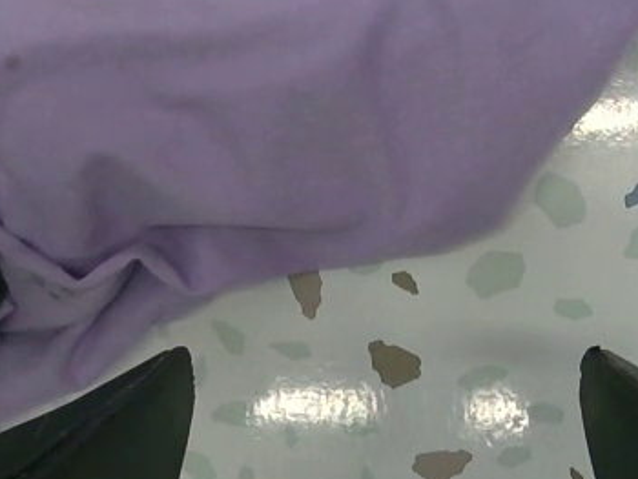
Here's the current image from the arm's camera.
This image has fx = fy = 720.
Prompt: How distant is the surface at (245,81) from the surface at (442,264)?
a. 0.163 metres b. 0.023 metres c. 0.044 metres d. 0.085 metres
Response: d. 0.085 metres

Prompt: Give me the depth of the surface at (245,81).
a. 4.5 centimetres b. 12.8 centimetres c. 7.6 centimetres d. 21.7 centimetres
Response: d. 21.7 centimetres

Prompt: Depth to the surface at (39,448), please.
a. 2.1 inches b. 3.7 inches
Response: b. 3.7 inches

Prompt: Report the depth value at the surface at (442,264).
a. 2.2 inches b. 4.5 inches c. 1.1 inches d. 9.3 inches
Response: d. 9.3 inches

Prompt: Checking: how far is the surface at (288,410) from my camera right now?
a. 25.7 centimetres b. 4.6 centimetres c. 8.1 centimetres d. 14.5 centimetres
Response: a. 25.7 centimetres

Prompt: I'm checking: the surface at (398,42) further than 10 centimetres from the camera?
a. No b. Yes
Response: b. Yes

